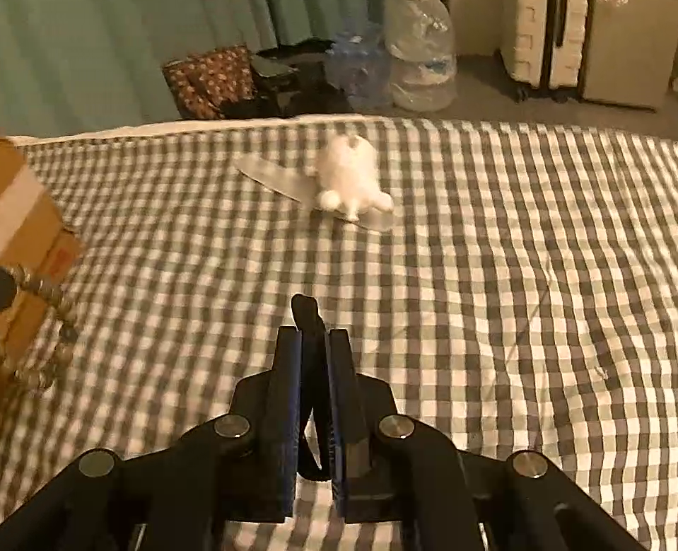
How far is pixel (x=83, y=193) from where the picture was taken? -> Approx. 394 mm
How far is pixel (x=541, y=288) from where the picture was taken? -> Approx. 273 mm
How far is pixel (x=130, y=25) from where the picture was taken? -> Approx. 994 mm
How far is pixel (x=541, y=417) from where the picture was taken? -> Approx. 223 mm
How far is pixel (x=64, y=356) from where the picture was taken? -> Approx. 287 mm
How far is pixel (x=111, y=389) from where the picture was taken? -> Approx. 270 mm
